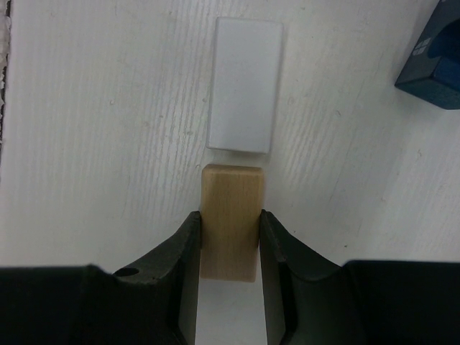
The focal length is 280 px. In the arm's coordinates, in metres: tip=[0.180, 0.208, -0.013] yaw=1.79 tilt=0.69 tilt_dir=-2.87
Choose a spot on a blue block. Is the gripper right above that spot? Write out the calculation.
Blue block: at (430, 75)
Going straight down, the gripper lands at: (233, 211)
Offset right in the image ≈ 0.078 m
Offset up in the image ≈ 0.065 m
Image right, in the arm's axes = (cos(yaw), sin(yaw)) = (cos(1.79), sin(1.79)) = (-0.217, 0.976)
Image up, in the arm's axes = (-sin(yaw), cos(yaw)) = (-0.976, -0.217)
Move = offset right * image right + offset up * image up = 0.078 * (-0.217, 0.976) + 0.065 * (-0.976, -0.217) = (-0.080, 0.062) m
Target = tip + move = (0.180, 0.208) + (-0.080, 0.062) = (0.100, 0.270) m
Length of the move = sqrt((-0.080)^2 + 0.062^2) = 0.101 m
Lined up (within 0.02 m)? 0.101 >= 0.02, so no
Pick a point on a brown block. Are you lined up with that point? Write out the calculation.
Brown block: at (232, 190)
Going straight down, the gripper lands at: (233, 211)
Offset right in the image ≈ 0.000 m
Offset up in the image ≈ 0.014 m
Image right, in the arm's axes = (cos(yaw), sin(yaw)) = (cos(1.79), sin(1.79)) = (-0.217, 0.976)
Image up, in the arm's axes = (-sin(yaw), cos(yaw)) = (-0.976, -0.217)
Move = offset right * image right + offset up * image up = 0.000 * (-0.217, 0.976) + 0.014 * (-0.976, -0.217) = (-0.014, -0.003) m
Target = tip + move = (0.180, 0.208) + (-0.014, -0.003) = (0.166, 0.205) m
Length of the move = sqrt((-0.014)^2 + (-0.003)^2) = 0.014 m
Lined up (within 0.02 m)? 0.014 < 0.02, so yes
